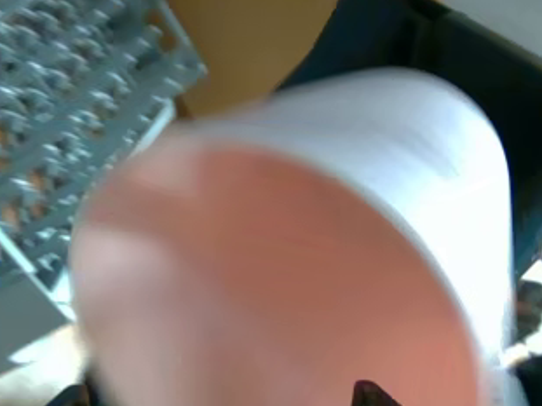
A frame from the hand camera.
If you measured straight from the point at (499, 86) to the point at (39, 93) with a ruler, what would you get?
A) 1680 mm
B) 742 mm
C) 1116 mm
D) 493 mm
D
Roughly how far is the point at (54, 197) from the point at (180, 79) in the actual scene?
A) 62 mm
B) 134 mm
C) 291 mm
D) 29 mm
C
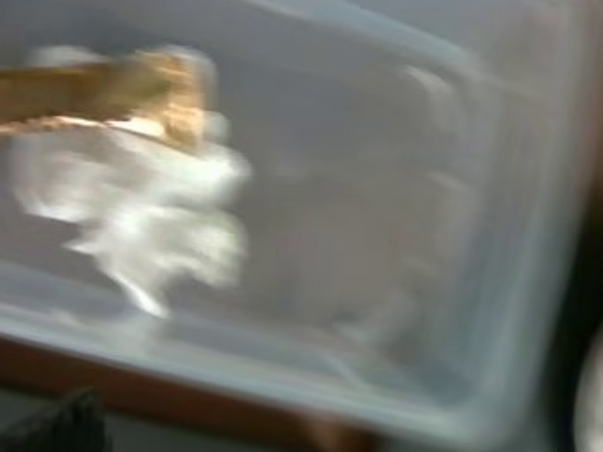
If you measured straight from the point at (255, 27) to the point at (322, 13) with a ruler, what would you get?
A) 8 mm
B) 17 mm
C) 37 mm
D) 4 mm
C
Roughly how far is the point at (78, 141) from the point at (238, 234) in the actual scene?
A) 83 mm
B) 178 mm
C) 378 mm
A
